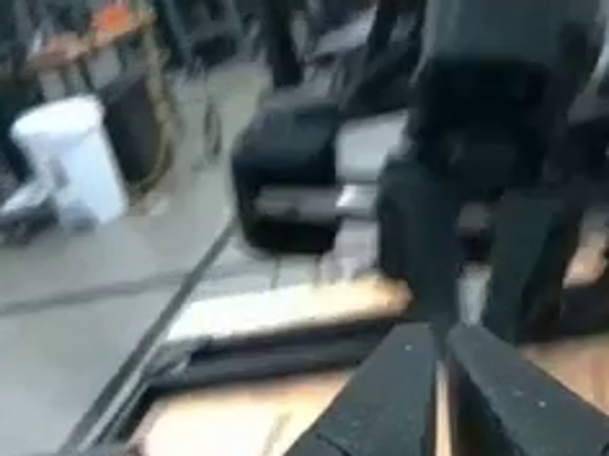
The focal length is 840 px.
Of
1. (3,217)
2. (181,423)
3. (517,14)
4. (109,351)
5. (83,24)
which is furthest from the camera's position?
(83,24)

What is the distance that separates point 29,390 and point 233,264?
3.001 ft

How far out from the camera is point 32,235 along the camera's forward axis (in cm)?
457.7

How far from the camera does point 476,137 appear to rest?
309mm

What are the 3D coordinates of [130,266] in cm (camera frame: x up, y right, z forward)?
(-16.7, -75.3, 371.2)

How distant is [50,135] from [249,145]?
13.502 feet

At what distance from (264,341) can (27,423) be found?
211.7 centimetres

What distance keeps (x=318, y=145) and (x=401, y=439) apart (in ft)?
0.801

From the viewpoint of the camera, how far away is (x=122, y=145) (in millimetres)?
4707

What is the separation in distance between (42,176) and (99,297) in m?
1.133

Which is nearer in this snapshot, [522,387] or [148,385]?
[522,387]

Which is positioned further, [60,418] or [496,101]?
[60,418]

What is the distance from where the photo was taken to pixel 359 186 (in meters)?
0.331

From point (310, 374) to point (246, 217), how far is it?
0.443 m

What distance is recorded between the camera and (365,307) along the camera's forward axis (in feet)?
2.692

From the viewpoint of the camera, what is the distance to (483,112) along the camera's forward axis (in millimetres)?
307

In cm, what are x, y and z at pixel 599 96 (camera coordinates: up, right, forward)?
(16.7, 37.4, 103.0)

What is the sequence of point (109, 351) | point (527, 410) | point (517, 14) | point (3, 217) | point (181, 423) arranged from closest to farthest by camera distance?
point (527, 410) < point (517, 14) < point (181, 423) < point (109, 351) < point (3, 217)

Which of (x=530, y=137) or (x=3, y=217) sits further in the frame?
(x=3, y=217)

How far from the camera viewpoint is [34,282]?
3897 mm

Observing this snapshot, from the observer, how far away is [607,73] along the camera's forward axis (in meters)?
1.031

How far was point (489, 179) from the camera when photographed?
31.0 cm

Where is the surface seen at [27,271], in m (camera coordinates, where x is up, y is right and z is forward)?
(-0.205, -1.304, 4.052)
